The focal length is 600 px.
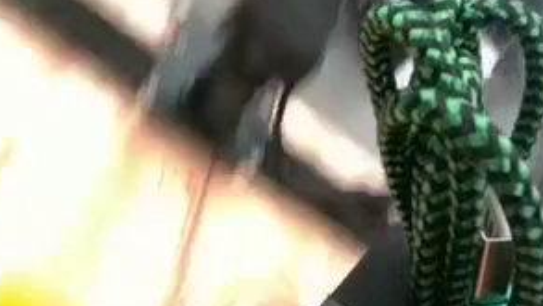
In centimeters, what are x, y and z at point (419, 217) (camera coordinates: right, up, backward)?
(1.8, -0.8, -7.3)

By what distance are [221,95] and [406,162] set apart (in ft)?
1.59

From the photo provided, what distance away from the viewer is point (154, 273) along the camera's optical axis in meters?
0.44

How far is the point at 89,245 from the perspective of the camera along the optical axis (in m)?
0.42

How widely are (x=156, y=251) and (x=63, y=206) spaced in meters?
0.07

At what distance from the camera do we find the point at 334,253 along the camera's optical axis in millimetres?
600

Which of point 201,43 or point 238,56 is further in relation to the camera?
point 201,43

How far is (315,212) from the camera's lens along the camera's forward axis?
24.31 inches

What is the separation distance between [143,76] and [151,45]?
0.05m

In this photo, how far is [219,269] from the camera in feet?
1.57

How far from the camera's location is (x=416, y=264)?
0.07m

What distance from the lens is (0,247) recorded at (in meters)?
0.38

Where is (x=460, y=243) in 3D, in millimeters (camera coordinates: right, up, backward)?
(23, -11, -69)

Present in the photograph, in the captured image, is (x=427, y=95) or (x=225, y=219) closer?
(x=427, y=95)

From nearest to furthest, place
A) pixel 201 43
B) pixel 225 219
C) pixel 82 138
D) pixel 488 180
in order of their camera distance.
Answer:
pixel 488 180, pixel 82 138, pixel 225 219, pixel 201 43

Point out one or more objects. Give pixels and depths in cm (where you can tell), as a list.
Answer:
- bundled green-and-black braided USB cable [454,164]
- silver plug [490,266]: 6.9 cm

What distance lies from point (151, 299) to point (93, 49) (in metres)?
0.24

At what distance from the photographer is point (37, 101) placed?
1.567ft
